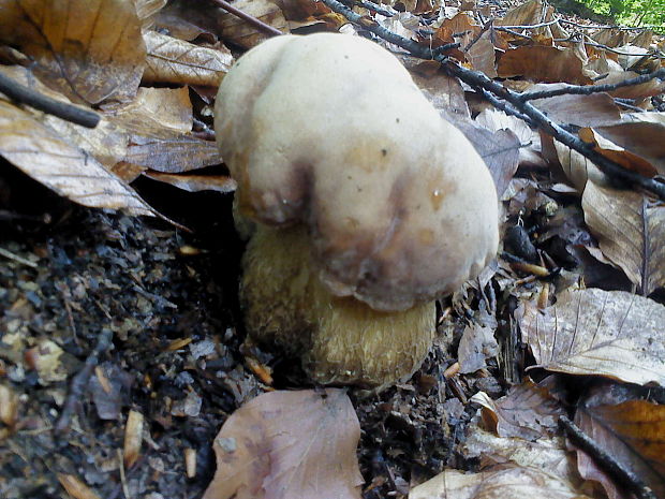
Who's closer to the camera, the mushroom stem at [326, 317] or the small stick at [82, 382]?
The small stick.
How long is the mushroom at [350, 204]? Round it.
10 cm.
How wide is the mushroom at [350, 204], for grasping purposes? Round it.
7 cm.
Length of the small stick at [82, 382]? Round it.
3 cm.
